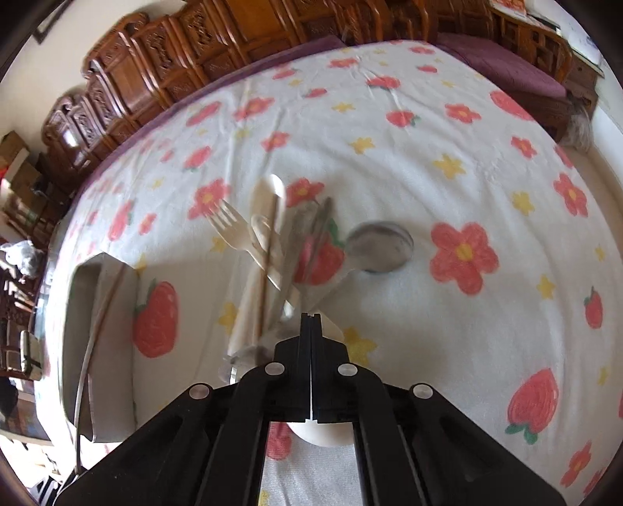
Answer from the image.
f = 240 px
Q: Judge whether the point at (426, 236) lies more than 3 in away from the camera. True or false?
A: True
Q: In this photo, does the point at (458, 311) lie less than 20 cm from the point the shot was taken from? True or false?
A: True
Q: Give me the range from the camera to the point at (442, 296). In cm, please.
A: 13.6 cm
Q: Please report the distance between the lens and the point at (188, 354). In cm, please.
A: 17.0 cm
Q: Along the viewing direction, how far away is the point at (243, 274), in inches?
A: 7.2 in
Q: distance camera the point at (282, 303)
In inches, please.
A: 6.3 in
